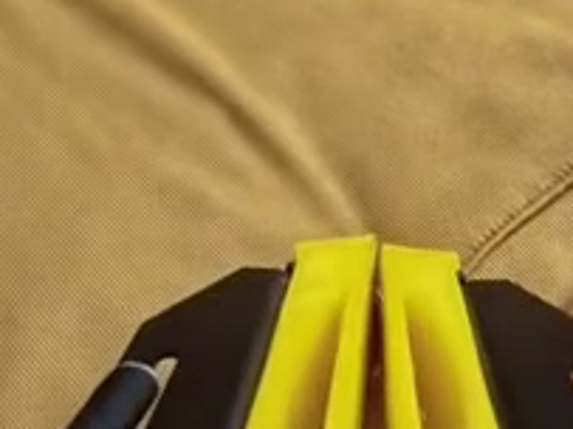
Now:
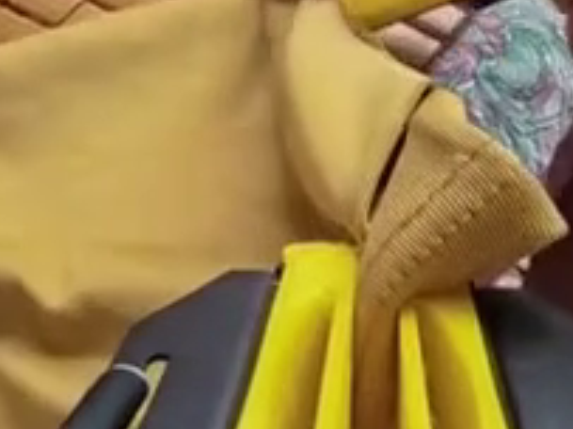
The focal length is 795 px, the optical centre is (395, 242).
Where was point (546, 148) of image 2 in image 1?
out of view
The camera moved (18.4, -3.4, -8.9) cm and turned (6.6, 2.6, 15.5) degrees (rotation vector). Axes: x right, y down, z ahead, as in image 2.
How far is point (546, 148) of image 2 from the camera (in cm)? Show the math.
In image 1: out of view, so can't triangulate
Depth ≈ 39.6 cm
